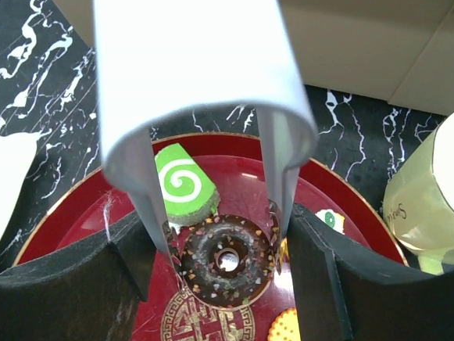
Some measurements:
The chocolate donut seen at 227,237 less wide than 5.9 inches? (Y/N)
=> Y.
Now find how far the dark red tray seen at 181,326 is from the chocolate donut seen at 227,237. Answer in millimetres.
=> They're about 77 millimetres apart.
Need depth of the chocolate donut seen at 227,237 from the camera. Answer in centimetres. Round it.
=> About 24 centimetres from the camera.
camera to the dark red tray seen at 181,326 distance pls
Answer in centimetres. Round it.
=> Approximately 25 centimetres.
